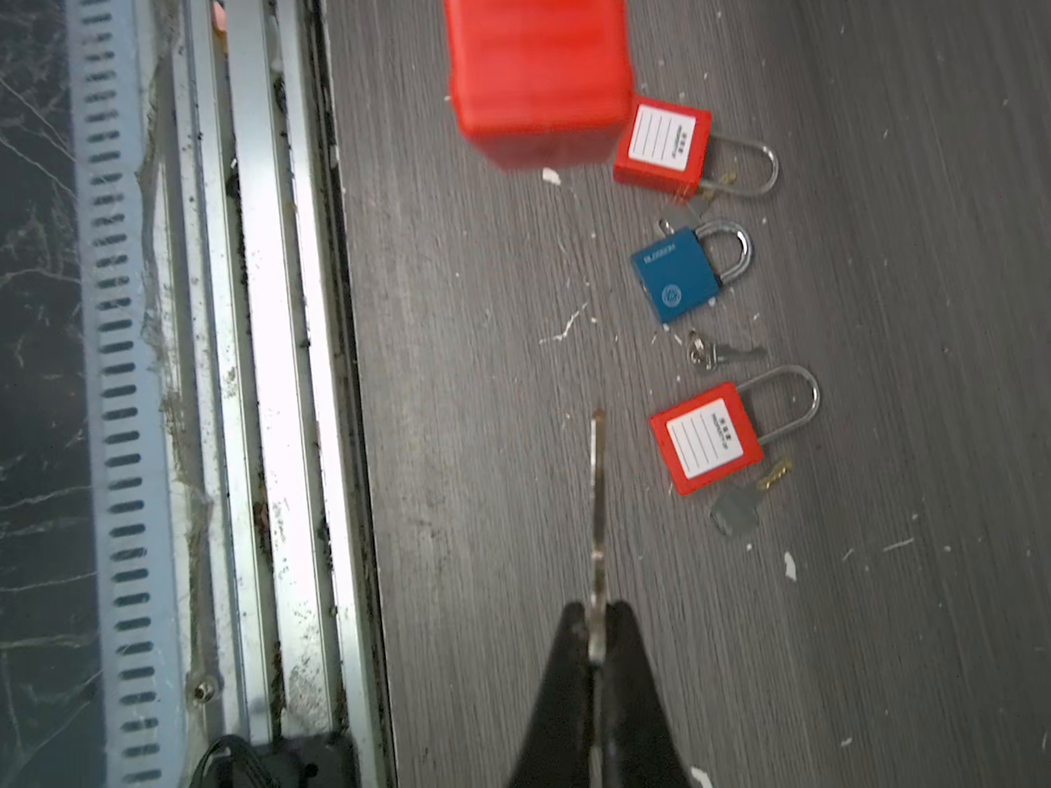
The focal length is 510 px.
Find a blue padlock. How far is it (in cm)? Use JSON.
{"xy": [672, 265], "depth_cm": 26.6}
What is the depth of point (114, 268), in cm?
27.6
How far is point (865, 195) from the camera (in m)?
0.284
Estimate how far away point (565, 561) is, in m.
0.264
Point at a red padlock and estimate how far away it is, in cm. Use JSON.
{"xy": [708, 438], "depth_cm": 25.0}
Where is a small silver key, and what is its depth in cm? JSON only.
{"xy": [708, 352], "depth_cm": 27.4}
